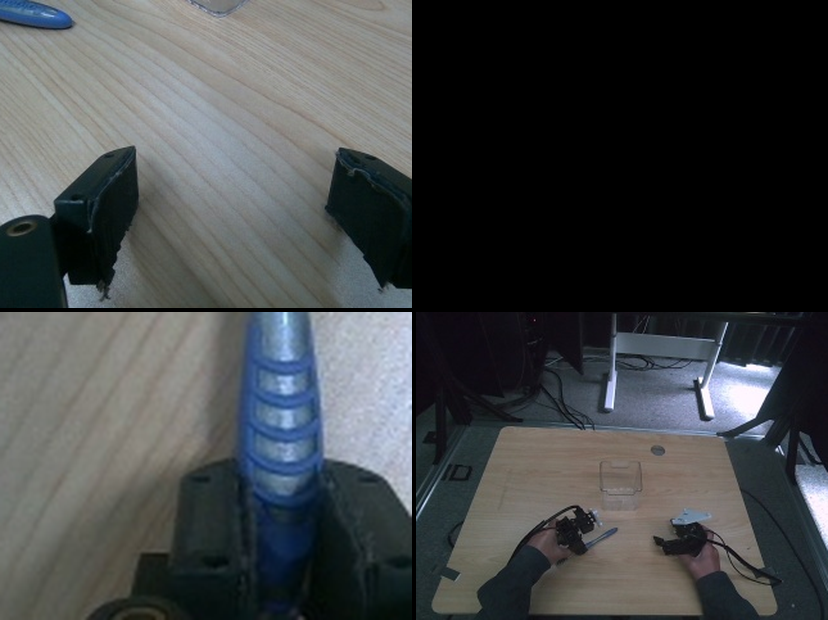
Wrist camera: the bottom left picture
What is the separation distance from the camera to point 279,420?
8.6 cm

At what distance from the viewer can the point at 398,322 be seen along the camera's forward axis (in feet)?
0.349

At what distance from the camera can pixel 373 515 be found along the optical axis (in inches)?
3.15

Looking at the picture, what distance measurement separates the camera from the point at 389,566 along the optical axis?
71 mm

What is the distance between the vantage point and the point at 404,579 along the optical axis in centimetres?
7.0

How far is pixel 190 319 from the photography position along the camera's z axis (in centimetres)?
10.5

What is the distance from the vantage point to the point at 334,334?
0.348ft

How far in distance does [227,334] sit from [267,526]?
3.4 centimetres

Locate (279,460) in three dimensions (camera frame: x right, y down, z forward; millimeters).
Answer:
(10, -1, 86)

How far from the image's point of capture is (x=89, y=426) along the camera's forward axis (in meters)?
0.105

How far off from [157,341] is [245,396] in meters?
0.022

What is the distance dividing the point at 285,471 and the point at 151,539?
1.20 inches

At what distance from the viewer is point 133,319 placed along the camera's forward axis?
4.10 inches

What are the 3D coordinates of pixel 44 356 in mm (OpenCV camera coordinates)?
(-25, -17, 104)

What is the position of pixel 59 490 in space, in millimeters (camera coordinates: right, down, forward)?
(-23, 4, 106)
